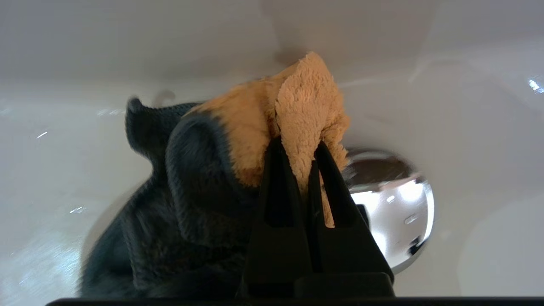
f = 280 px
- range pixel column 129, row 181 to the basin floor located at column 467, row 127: 18.3 cm
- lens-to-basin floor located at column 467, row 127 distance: 14.5 cm
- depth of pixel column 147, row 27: 13.7 cm
